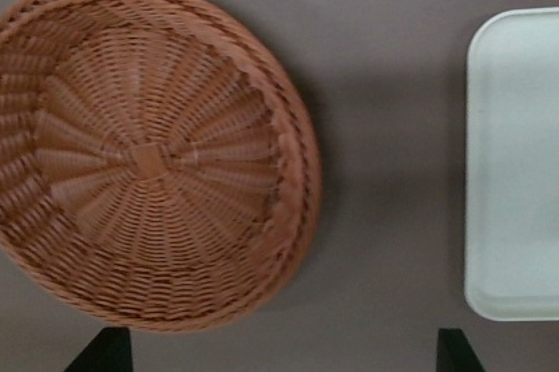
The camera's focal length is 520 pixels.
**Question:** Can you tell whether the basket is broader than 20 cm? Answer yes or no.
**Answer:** Yes.

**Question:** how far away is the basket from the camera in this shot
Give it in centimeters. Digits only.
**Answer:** 44.5

